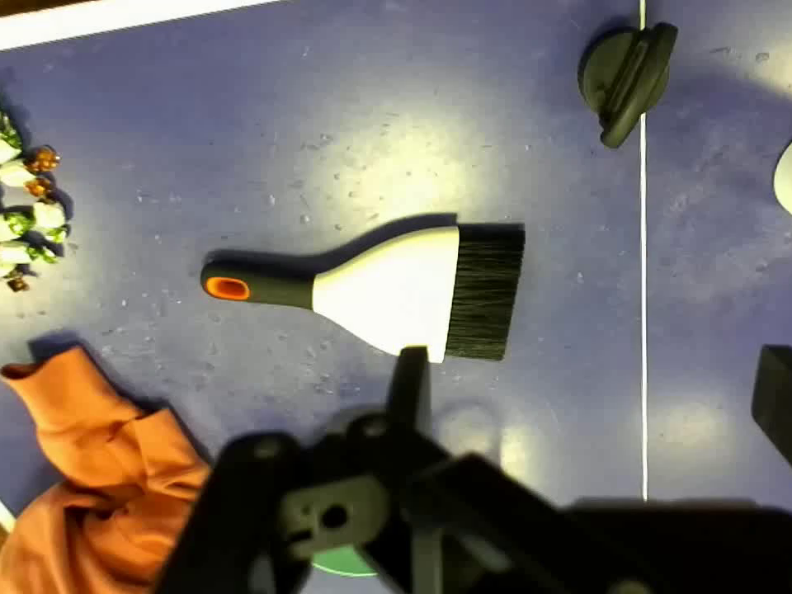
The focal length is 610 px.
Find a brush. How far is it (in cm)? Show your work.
Position in the image: (422, 294)
Opposite edges: (226, 299), (516, 291)
Apparent size = √((516 − 226)² + (299 − 291)²) = 290 px
True size ≈ 27.1 cm
Depth = focal length × true size / apparent size = 610 × 27.1 / 290 = 57.0 cm
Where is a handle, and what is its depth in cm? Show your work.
Position in the image: (235, 281)
Opposite edges: (201, 276), (313, 289)
Apparent size = √((313 − 201)² + (289 − 276)²) = 113 px
True size ≈ 9.9 cm
Depth = focal length × true size / apparent size = 610 × 9.9 / 113 = 53.4 cm
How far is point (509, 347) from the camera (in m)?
0.64
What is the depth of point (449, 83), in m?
0.49
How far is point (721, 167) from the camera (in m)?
0.55
